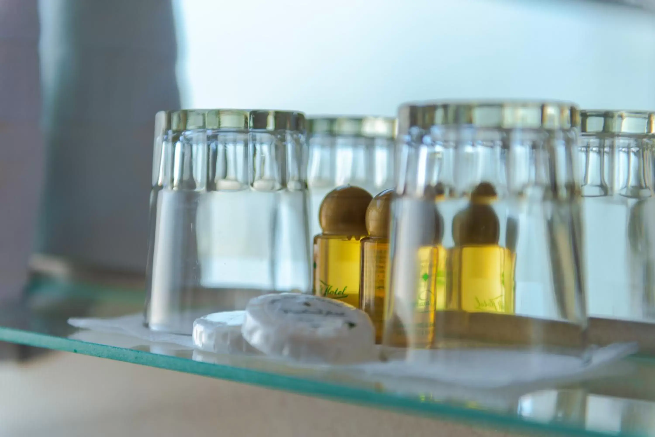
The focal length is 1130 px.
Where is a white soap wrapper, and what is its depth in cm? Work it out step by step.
Pixel: (308, 329)
Edge pixels: (245, 318), (374, 340)
Apparent size = √((374 - 245)² + (340 - 318)²) = 131 px
Physical size ≈ 4.8 cm
Depth = focal length × physical size / apparent size = 1130 × 4.8 / 131 = 41.4 cm
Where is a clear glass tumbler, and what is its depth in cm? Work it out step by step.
Pixel: (487, 229)
Edge pixels: (485, 347), (489, 103)
Apparent size = √((489 - 485)² + (347 - 103)²) = 244 px
Physical size ≈ 8.8 cm
Depth = focal length × physical size / apparent size = 1130 × 8.8 / 244 = 40.8 cm
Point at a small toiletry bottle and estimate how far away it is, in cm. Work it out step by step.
Pixel: (420, 279)
Edge pixels: (408, 347), (434, 187)
Apparent size = √((434 - 408)² + (347 - 187)²) = 162 px
Physical size ≈ 5.9 cm
Depth = focal length × physical size / apparent size = 1130 × 5.9 / 162 = 41.2 cm
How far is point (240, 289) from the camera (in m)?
0.490
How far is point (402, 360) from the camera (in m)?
0.407
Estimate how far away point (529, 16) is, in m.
0.516
